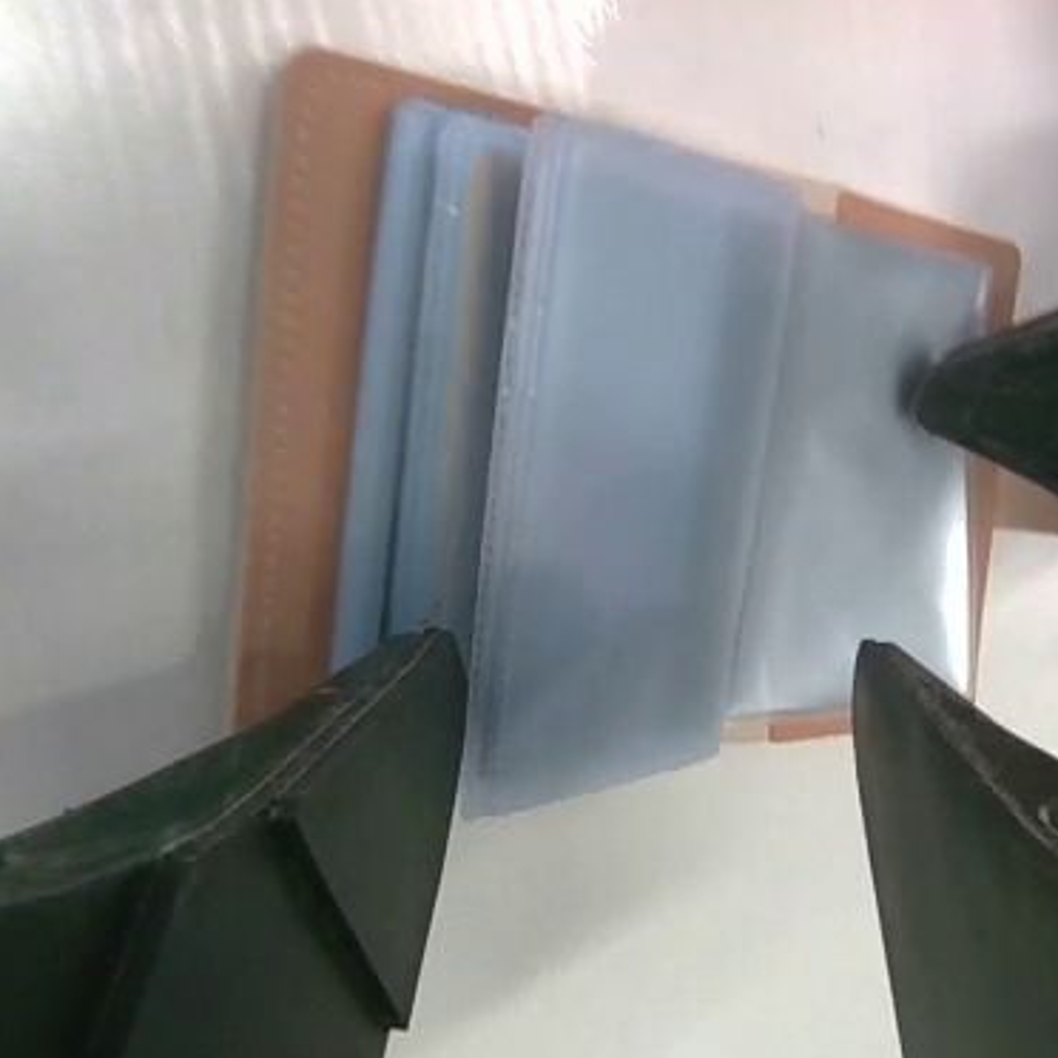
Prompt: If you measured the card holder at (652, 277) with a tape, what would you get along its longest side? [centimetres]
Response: 10.4 cm

